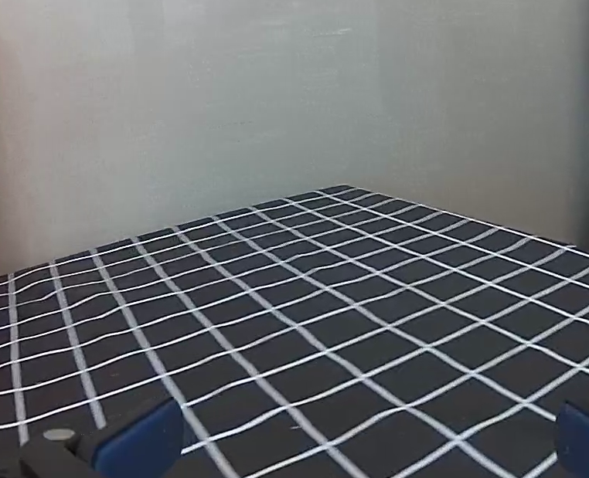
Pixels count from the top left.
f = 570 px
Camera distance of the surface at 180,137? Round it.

63 centimeters.

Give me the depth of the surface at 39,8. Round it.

53 centimeters.

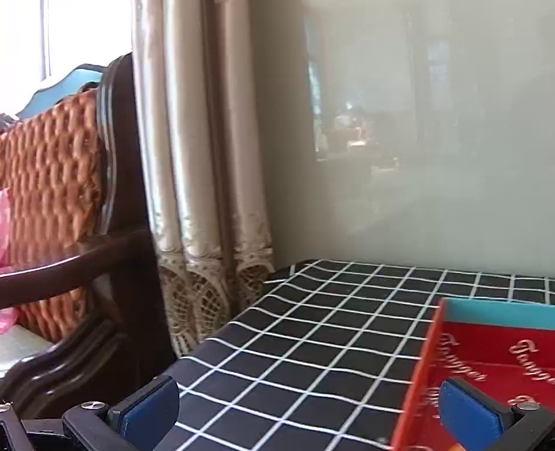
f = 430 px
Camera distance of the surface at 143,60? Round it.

60 centimeters.

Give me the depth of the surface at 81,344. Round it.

65 centimeters.

